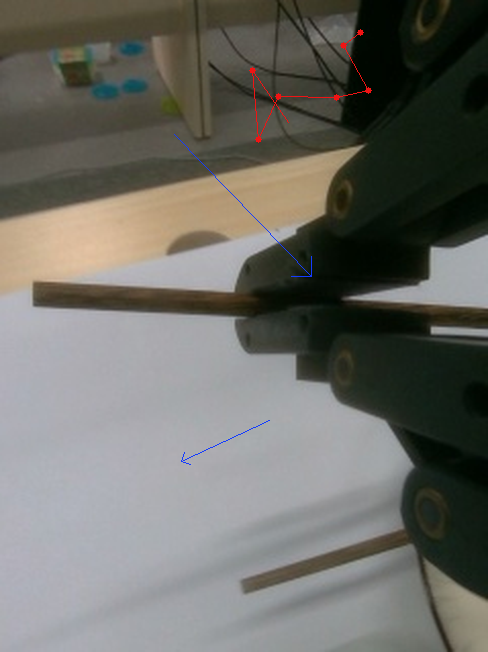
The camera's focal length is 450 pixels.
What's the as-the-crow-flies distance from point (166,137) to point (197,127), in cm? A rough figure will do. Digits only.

10

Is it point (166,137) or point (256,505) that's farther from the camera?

point (166,137)

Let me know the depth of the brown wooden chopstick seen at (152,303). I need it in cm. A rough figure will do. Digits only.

10

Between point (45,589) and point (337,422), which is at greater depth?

point (337,422)

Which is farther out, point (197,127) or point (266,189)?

point (197,127)

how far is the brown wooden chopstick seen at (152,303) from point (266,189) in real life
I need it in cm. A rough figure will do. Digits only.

30

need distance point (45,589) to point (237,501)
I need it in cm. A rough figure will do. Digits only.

8

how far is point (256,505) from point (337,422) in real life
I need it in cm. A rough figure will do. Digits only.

6

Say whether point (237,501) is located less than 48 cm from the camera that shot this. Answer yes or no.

yes

